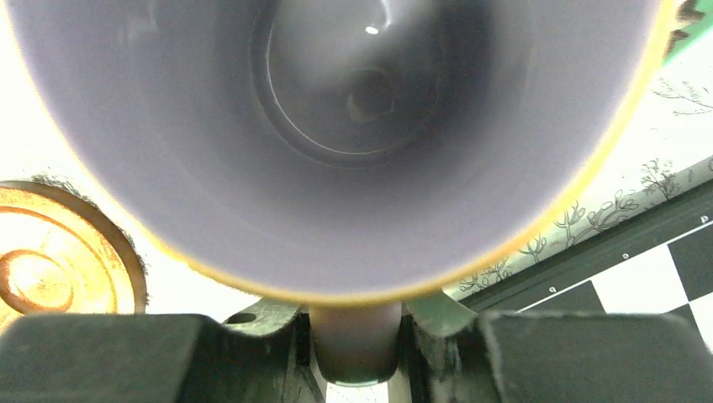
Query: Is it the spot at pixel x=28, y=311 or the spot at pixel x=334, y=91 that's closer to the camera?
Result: the spot at pixel x=334, y=91
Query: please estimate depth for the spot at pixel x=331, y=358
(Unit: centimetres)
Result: about 8.7 cm
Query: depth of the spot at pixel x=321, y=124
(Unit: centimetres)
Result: about 15.7 cm
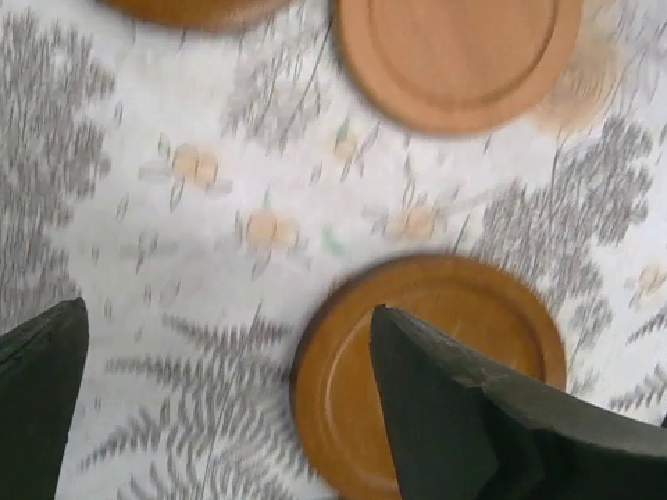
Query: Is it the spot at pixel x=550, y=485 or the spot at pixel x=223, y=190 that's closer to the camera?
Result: the spot at pixel x=550, y=485
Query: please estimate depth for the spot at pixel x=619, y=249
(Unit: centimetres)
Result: about 26.0 cm
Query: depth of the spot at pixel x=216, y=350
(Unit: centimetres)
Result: about 22.5 cm
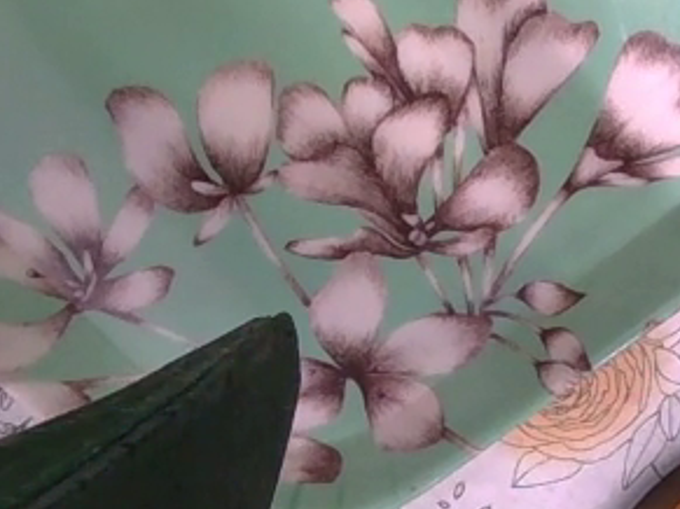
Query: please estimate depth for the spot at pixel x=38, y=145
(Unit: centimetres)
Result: about 20.2 cm
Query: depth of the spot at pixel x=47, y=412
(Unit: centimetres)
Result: about 21.9 cm
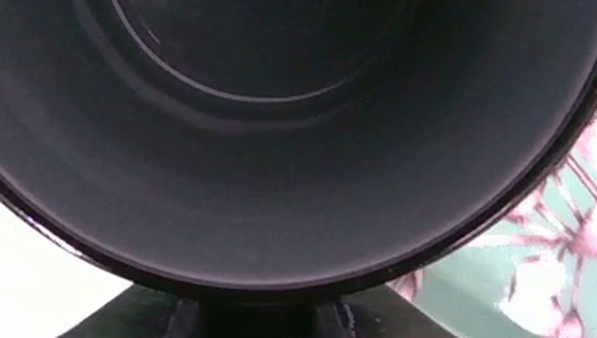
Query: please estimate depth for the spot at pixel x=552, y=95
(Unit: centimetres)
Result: about 9.4 cm
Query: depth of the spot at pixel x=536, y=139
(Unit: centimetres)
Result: about 9.2 cm
